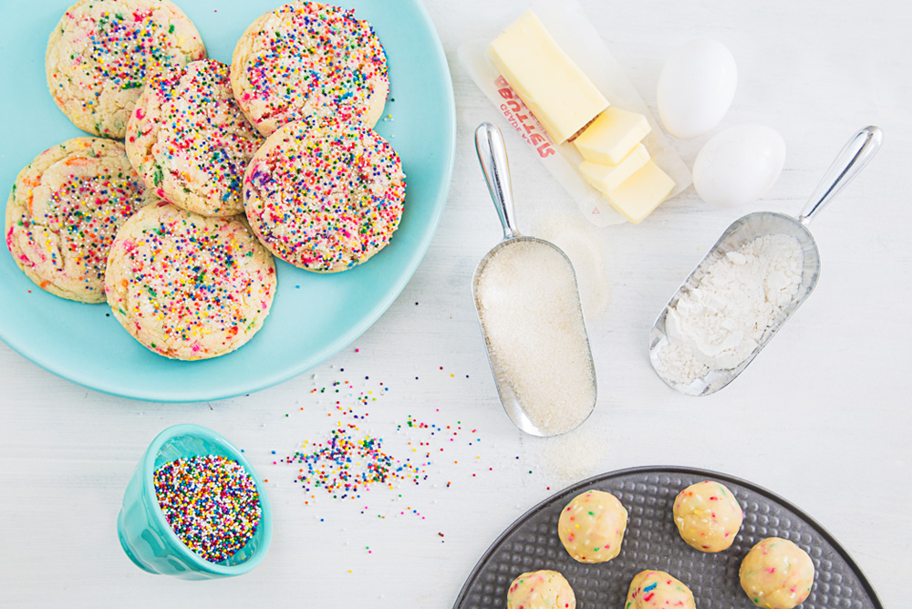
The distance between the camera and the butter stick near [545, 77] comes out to 38 cm.
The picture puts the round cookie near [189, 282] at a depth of 36 cm.
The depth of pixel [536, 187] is 40 cm.
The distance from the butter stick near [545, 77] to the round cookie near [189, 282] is 22 cm.
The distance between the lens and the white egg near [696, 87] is 37 cm.
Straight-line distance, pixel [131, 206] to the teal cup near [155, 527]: 17 cm.
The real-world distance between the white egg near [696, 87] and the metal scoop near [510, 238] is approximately 13 cm.
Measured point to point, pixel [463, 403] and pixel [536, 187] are 14 cm apart.
